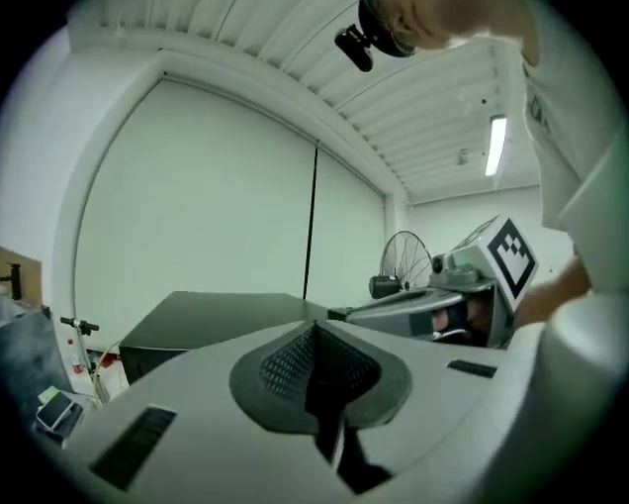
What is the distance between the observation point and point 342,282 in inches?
65.42

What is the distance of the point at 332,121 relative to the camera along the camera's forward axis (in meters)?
1.32

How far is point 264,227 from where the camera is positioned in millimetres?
1102

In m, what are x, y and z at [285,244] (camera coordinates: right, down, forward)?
(-0.241, -0.065, 1.215)

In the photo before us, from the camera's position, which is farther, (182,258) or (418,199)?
(418,199)

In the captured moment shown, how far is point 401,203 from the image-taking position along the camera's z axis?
104.33 inches

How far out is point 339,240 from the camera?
1650 mm

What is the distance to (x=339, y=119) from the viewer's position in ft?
4.50

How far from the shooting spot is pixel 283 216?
1.21 meters

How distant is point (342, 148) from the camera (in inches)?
61.46

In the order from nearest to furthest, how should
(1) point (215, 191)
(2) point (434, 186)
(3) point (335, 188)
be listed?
(1) point (215, 191)
(3) point (335, 188)
(2) point (434, 186)

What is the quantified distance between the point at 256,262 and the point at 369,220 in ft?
5.66

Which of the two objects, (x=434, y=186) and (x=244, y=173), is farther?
(x=434, y=186)

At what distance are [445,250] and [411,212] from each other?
1.09m

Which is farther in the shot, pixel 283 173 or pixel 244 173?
pixel 283 173

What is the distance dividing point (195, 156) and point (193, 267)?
2.466ft

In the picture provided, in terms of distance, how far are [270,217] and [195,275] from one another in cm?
67.7

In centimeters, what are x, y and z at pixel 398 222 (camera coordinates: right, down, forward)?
(150.1, -53.3, 244.7)

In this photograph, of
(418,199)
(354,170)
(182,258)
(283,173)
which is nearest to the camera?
(182,258)

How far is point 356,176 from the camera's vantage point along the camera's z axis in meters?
1.97

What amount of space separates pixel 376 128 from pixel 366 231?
1385 millimetres

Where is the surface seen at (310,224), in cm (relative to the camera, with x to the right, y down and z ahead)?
(-4.2, -26.1, 138.7)

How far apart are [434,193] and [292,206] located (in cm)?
310.0
